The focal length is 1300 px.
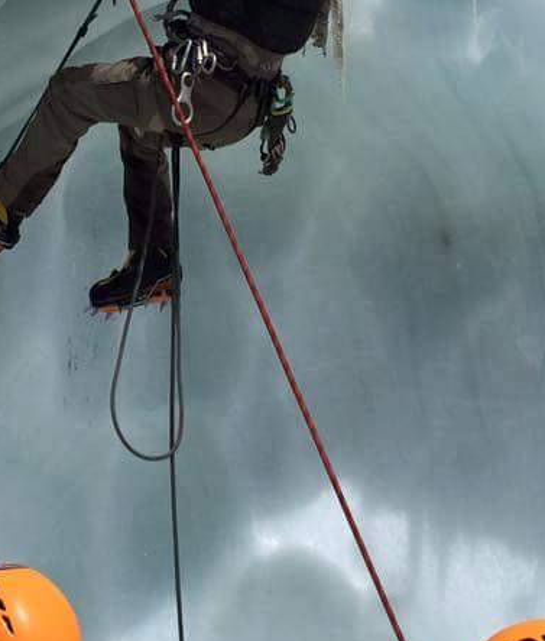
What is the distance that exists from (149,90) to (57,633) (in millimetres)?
1831

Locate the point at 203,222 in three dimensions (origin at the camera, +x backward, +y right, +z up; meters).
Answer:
(-4.84, -0.26, 0.36)

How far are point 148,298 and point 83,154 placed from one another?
1.01 m

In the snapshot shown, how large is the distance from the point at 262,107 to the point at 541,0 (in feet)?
3.91

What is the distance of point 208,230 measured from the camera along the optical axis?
484 cm

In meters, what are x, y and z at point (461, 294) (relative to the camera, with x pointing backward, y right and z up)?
(-4.78, 0.70, 0.09)

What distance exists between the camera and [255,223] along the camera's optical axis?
4.88 metres

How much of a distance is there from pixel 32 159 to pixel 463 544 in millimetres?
2117

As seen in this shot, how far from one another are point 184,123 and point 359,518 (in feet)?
6.82

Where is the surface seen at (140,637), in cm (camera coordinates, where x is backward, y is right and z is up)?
(-450, -46, -110)

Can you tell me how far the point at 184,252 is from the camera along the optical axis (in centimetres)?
485

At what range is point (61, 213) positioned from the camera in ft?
15.2

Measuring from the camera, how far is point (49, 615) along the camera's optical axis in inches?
74.5

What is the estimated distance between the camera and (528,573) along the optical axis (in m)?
4.60

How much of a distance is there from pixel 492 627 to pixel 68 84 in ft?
7.89

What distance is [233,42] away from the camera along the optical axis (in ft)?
11.0

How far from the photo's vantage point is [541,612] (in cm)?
456

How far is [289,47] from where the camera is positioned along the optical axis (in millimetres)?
3397
